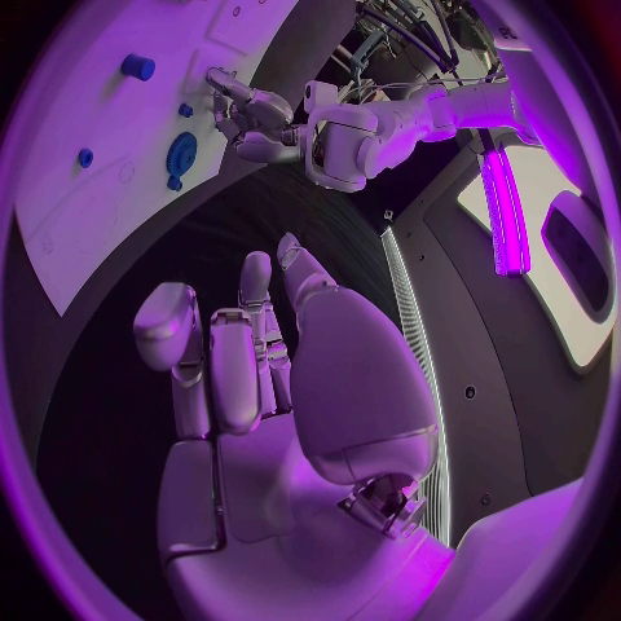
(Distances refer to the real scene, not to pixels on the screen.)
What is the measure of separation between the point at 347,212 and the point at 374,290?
1066mm

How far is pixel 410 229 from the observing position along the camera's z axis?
225.2 cm

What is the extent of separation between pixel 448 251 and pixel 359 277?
1158 millimetres

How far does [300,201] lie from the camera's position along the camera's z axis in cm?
147.9

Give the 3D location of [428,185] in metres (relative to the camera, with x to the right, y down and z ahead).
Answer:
(2.077, -1.688, 2.220)

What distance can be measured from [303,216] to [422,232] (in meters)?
1.78

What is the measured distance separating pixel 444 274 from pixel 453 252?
253mm

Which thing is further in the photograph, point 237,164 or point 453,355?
point 453,355

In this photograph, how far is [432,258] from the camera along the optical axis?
1.72 metres

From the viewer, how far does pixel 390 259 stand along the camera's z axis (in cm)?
239.4

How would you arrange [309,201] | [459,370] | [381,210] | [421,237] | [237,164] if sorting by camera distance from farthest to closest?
[381,210]
[421,237]
[309,201]
[459,370]
[237,164]

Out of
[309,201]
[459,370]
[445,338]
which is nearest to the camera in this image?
[459,370]

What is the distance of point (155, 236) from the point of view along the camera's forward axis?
0.830ft

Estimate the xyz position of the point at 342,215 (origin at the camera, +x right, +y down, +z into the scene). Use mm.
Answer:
(458, -954, 2035)

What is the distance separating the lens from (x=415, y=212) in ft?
7.44

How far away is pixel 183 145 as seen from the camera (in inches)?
6.89

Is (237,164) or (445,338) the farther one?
(445,338)

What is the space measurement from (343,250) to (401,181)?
1802 mm

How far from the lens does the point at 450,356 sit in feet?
3.81

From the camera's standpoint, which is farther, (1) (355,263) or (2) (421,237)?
(2) (421,237)

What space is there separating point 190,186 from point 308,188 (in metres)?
1.73

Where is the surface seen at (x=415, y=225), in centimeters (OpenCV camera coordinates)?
(164.1, -101.1, 217.7)

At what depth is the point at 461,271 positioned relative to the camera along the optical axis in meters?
1.33
